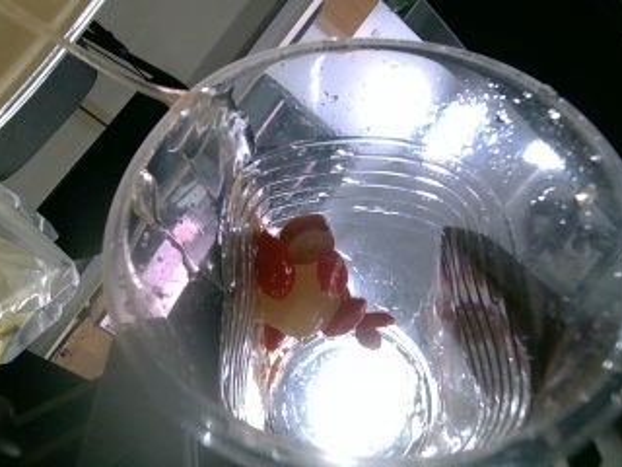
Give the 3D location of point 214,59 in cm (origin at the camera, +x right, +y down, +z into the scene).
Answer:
(-34.1, -61.9, 149.9)

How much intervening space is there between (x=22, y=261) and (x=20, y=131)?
1001 mm

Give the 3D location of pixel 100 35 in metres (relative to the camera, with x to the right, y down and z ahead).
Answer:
(-0.504, -0.472, 1.004)

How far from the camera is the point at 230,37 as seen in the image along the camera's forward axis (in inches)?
59.32

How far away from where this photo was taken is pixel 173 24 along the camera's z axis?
1.46 meters

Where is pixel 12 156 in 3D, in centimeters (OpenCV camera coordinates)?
(-73.8, -19.0, 104.0)

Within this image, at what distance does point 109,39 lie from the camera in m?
0.99

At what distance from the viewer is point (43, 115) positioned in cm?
103.9

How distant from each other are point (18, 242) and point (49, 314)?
5.3cm

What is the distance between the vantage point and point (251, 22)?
59.59 inches

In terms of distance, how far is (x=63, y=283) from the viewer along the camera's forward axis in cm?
21.6

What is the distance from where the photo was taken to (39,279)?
19.4 centimetres

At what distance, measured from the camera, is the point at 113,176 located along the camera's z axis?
0.91 m

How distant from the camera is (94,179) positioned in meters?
0.90
